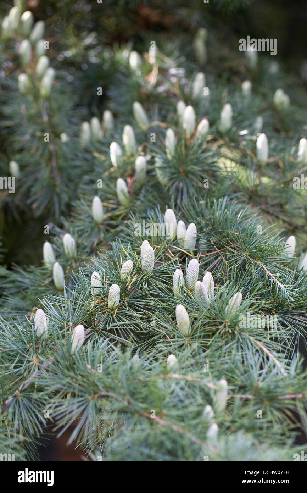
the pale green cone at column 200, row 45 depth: 74.7 centimetres
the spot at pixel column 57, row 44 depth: 75.9 centimetres
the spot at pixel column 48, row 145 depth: 64.1 centimetres
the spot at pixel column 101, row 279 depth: 45.7 centimetres
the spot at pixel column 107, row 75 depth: 74.0 centimetres
